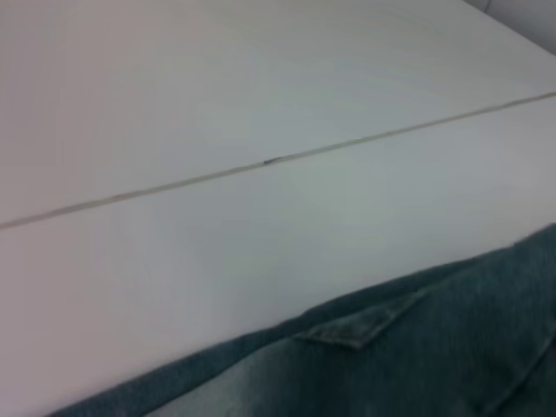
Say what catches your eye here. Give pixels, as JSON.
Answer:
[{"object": "shorts", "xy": [408, 356]}]

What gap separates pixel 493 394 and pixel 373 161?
7.41 inches

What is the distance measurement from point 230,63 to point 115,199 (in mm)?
198

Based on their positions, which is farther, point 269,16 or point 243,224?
point 269,16

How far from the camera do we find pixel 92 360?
234mm

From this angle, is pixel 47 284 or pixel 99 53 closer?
pixel 47 284

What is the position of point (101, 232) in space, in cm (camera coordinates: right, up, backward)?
(-9.3, -1.1, -28.8)

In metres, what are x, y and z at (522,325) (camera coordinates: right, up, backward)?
(0.131, -0.060, -0.280)

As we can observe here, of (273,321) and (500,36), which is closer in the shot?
(273,321)

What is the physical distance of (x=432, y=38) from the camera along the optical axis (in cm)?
58.8

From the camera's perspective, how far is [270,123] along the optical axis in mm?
401

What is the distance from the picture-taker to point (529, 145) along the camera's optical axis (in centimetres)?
45.6

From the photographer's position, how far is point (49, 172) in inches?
12.37

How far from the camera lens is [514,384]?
0.26 meters

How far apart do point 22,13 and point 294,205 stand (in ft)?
0.96

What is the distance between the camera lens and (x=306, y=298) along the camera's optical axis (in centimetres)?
28.4

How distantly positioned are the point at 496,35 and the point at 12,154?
555mm

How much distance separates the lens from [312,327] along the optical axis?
26.4 centimetres
